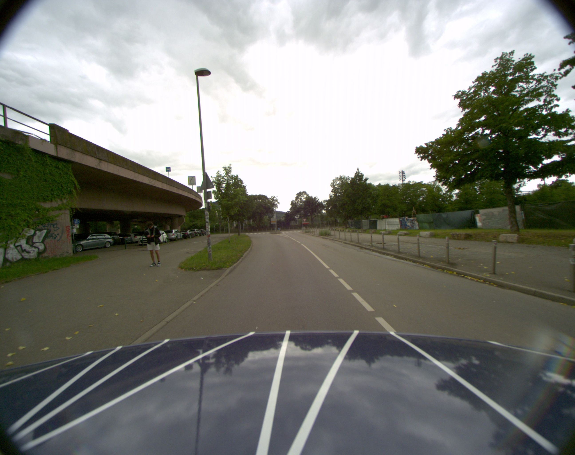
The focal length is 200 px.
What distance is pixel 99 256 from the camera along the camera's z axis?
45.5 ft

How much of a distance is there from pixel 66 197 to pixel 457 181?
22396mm

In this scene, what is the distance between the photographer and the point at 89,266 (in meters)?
9.78

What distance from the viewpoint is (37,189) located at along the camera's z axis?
32.2 ft

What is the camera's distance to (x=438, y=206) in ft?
184

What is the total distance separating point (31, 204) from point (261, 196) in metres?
61.7

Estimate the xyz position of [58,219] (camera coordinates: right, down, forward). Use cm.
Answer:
(-1227, -56, 1074)

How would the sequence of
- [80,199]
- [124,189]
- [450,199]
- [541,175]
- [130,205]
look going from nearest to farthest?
[541,175], [80,199], [124,189], [130,205], [450,199]

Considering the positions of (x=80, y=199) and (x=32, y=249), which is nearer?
(x=32, y=249)

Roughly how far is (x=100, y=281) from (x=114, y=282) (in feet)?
2.38

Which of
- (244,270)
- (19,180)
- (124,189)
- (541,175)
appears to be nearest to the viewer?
(244,270)

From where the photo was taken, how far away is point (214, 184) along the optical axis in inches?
643

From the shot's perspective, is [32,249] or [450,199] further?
[450,199]

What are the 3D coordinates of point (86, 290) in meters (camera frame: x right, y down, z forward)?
(-5.71, 1.71, 5.70)

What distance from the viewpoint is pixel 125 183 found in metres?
17.8

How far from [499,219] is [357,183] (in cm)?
1930

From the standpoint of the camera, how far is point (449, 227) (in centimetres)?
2044

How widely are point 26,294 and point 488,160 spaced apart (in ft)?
63.9

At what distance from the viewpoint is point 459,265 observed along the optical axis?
6.85m

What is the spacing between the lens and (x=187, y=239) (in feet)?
94.0

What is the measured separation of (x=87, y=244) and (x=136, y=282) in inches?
630

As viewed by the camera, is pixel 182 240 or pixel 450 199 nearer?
pixel 182 240

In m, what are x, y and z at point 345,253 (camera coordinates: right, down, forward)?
(3.24, 1.35, 11.47)
